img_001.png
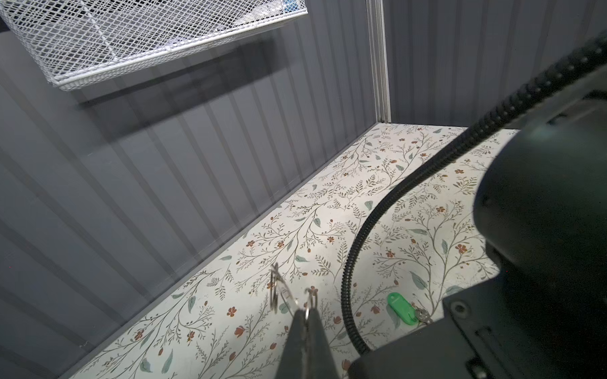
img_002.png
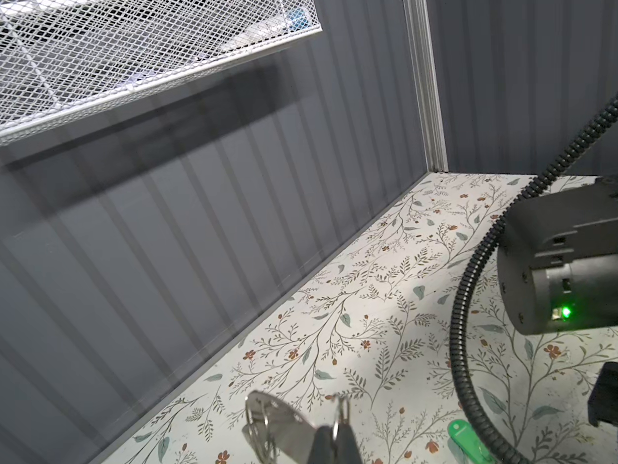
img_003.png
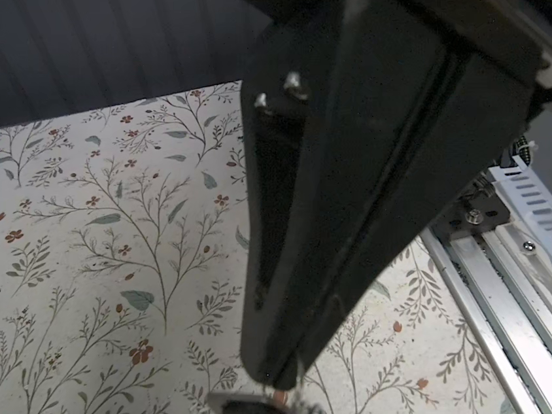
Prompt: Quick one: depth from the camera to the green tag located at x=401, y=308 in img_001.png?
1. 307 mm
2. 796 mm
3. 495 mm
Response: 1.

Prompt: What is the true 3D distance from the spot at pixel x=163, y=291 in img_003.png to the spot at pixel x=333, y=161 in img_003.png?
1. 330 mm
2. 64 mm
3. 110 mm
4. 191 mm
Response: 1.

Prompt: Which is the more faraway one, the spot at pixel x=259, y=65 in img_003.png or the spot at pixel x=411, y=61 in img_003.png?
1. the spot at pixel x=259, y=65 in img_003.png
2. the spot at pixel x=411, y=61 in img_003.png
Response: 1.

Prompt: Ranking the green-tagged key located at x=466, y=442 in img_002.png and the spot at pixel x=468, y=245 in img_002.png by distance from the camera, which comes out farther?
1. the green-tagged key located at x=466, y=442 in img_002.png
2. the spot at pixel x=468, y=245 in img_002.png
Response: 2.

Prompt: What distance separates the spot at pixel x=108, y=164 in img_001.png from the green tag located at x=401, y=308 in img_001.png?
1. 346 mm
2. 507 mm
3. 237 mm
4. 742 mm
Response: 2.

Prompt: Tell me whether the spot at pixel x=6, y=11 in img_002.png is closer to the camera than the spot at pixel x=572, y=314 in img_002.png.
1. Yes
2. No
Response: 2.

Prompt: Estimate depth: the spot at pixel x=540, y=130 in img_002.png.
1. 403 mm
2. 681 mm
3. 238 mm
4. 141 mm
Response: 2.

